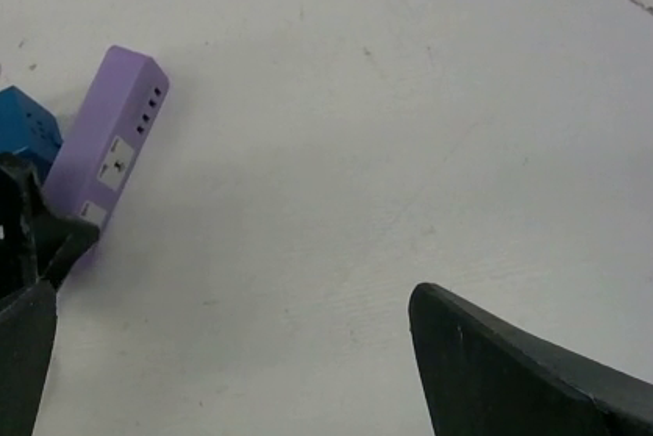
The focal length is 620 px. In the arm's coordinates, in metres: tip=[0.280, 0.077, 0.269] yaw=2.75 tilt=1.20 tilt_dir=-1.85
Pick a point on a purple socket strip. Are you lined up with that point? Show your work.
Purple socket strip: at (91, 169)
Where the gripper would land, going straight down: (349, 373)
Offset right in the image ≈ -0.157 m
Offset up in the image ≈ 0.132 m
Image right, in the arm's axes = (cos(yaw), sin(yaw)) = (cos(2.75), sin(2.75)) = (-0.924, 0.382)
Image up, in the arm's axes = (-sin(yaw), cos(yaw)) = (-0.382, -0.924)
Move = offset right * image right + offset up * image up = -0.157 * (-0.924, 0.382) + 0.132 * (-0.382, -0.924) = (0.095, -0.182) m
New position = tip + move = (0.280, 0.077) + (0.095, -0.182) = (0.375, -0.105) m
Length of the move = sqrt(0.095^2 + (-0.182)^2) = 0.205 m
Lined up (within 0.02 m)? 0.205 >= 0.02, so no
